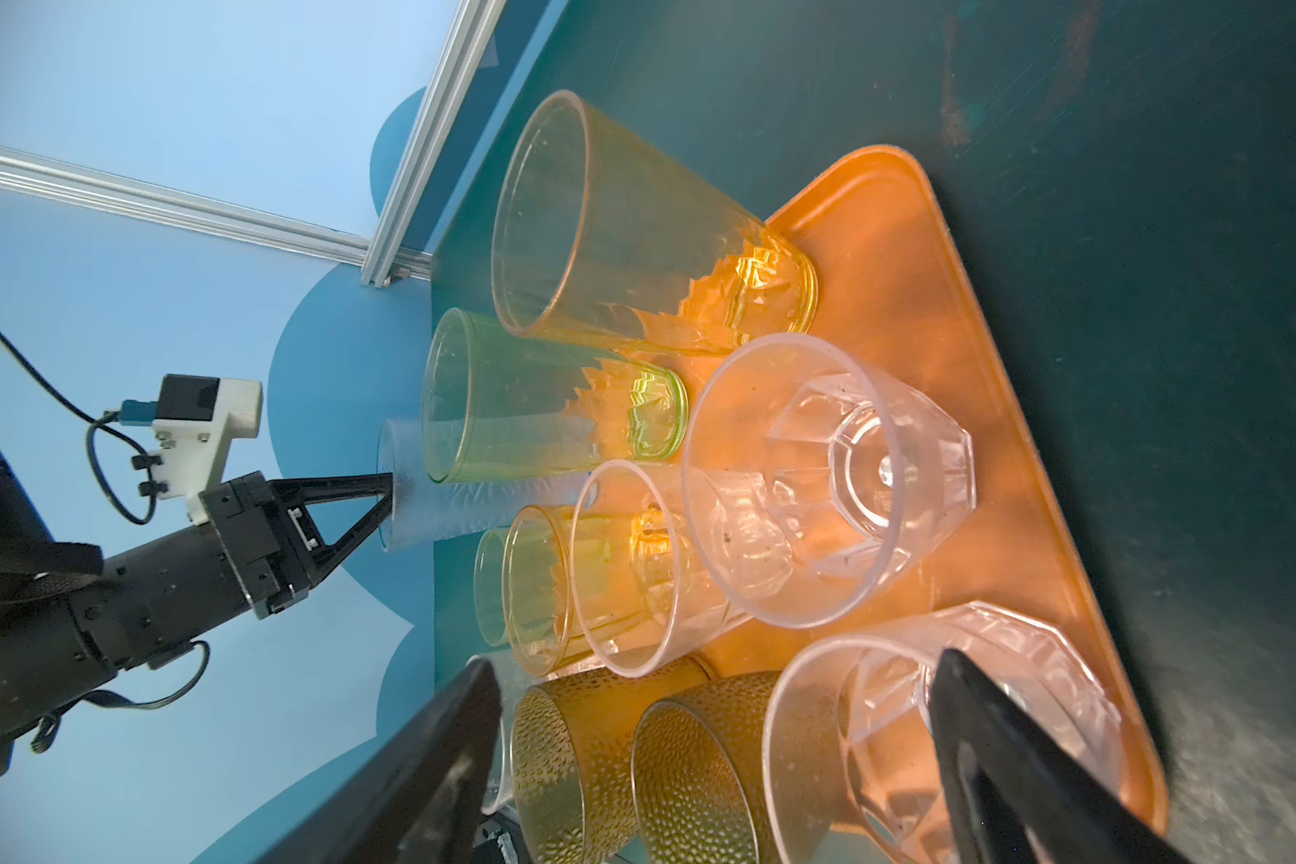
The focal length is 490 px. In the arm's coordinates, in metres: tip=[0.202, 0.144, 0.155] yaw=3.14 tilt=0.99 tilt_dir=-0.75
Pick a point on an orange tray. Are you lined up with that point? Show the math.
Orange tray: at (900, 311)
Going straight down, the gripper lands at: (853, 621)
Offset right in the picture ≈ -0.023 m, ignoring height (the point only appears right of the landing spot because of the viewpoint)
Offset up in the picture ≈ 0.105 m
Picture right, in the arm's axes = (cos(yaw), sin(yaw)) = (cos(3.14), sin(3.14)) = (-1.000, 0.002)
Picture up, in the arm's axes = (-sin(yaw), cos(yaw)) = (-0.002, -1.000)
Move = offset right × picture right + offset up × picture up = -0.023 × (-1.000, 0.002) + 0.105 × (-0.002, -1.000) = (0.023, -0.105) m
Target = tip + move = (0.202, 0.144) + (0.023, -0.105) = (0.225, 0.039) m
Distance to move = √(0.023² + (-0.105)²) = 0.107 m
Lined up (within 0.02 m)? 0.107 ≥ 0.02, so no
